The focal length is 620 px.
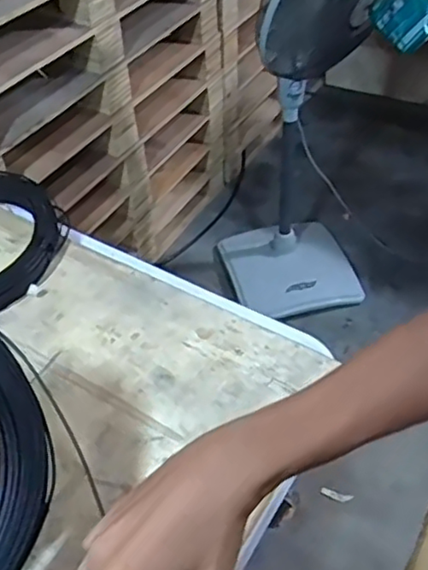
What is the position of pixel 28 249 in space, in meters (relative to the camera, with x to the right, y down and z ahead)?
(-0.277, -0.054, 0.917)

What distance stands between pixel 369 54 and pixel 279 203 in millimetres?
684

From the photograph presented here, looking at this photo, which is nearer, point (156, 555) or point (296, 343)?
point (156, 555)

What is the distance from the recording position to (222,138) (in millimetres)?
2063

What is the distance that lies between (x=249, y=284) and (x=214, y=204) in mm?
448

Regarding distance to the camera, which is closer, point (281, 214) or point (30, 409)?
point (30, 409)

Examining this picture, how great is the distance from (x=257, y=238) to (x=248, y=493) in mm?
1522

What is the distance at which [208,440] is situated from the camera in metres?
0.39

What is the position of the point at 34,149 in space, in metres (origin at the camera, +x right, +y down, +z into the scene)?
(-0.418, -0.317, 1.419)

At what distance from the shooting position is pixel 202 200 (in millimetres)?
2140

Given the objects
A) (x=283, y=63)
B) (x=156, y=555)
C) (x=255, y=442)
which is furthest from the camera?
(x=283, y=63)

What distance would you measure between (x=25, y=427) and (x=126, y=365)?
259 mm

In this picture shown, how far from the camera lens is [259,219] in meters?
2.03

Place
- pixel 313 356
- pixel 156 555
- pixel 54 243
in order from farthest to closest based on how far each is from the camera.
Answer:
1. pixel 54 243
2. pixel 313 356
3. pixel 156 555

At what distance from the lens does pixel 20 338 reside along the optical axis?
832 mm

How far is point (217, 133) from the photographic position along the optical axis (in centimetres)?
200.7

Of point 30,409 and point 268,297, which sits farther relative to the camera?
point 268,297

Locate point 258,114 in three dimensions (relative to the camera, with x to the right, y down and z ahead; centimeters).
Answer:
(15.4, -59.8, 215.8)

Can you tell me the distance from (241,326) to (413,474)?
76.0cm

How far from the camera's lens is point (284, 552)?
1.36m

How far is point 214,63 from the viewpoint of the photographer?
1829 millimetres

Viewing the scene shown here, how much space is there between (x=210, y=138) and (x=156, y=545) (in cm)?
175.2

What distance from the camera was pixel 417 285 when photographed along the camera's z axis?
5.886 feet
